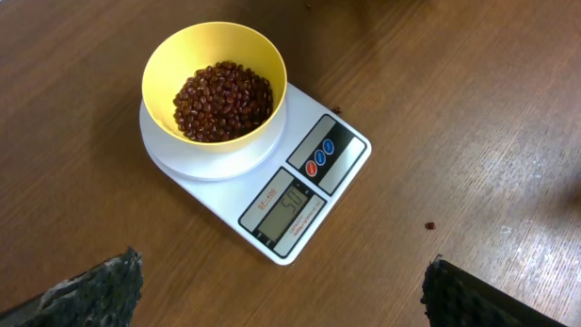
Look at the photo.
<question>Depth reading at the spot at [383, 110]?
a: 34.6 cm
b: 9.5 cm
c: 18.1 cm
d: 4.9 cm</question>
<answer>a</answer>
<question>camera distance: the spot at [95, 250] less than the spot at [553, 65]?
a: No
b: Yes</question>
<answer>b</answer>
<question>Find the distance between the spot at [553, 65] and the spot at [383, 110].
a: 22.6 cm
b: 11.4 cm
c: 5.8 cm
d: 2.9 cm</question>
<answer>a</answer>
